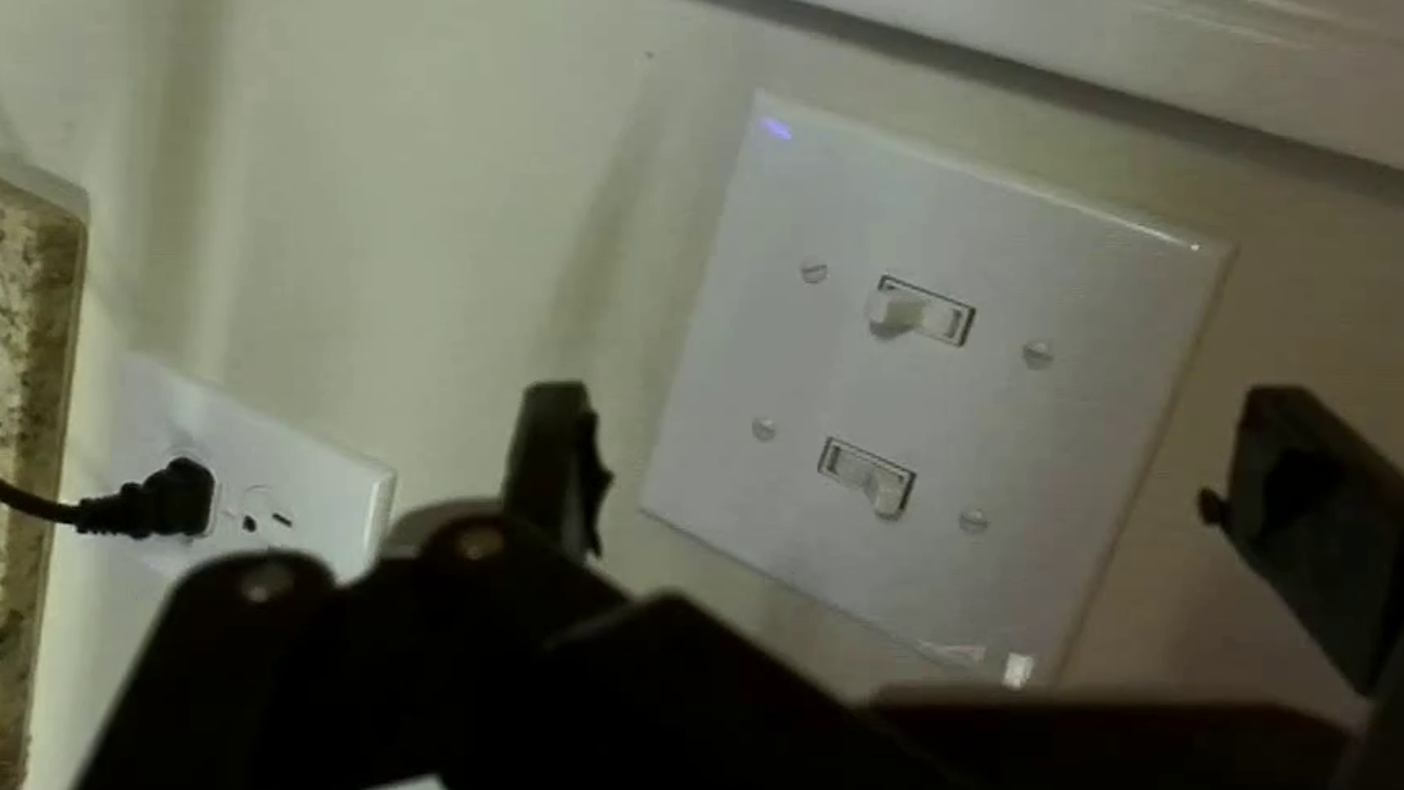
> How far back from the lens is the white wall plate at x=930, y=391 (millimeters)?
305mm
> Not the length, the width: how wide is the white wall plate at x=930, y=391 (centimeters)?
12.1cm
